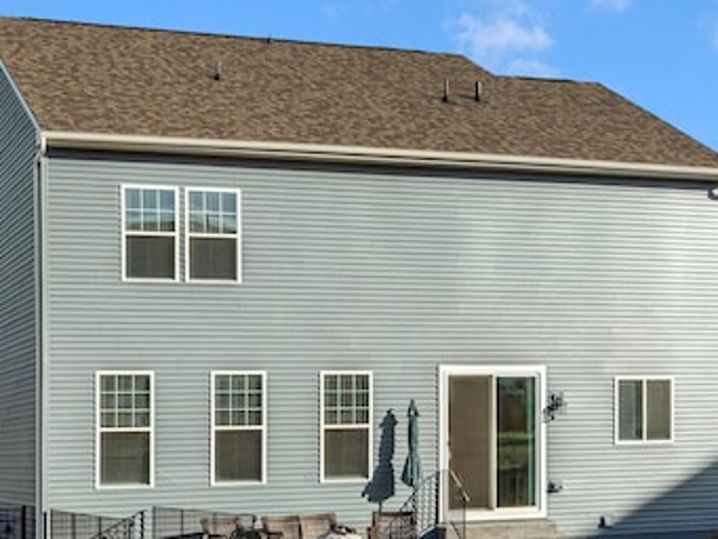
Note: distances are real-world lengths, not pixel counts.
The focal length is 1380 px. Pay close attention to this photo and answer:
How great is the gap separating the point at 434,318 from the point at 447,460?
2.16 meters

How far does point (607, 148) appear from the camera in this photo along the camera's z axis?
2288 centimetres

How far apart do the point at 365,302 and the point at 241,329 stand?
6.63ft

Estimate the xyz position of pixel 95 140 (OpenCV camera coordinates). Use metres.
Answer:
(-3.64, -1.79, 18.92)

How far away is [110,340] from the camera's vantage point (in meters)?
19.2

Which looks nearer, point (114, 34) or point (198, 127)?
point (198, 127)

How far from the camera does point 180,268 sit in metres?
19.7

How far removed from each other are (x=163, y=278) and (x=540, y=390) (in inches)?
250

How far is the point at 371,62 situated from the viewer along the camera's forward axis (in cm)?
2500

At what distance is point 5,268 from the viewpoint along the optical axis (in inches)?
834

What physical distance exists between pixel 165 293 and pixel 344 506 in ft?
13.5

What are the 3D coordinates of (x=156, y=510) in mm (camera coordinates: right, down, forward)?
(-2790, 3329, 18879)

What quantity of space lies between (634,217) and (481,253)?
293cm

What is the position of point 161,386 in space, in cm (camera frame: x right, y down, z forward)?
(-280, 166, 1940)

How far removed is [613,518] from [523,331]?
11.1 ft

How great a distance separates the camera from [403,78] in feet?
80.1

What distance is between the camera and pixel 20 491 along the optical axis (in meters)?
19.9

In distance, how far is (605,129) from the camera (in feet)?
78.4

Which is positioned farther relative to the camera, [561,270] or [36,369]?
[561,270]

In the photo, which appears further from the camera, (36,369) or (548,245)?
(548,245)

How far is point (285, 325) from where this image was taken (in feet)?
66.5
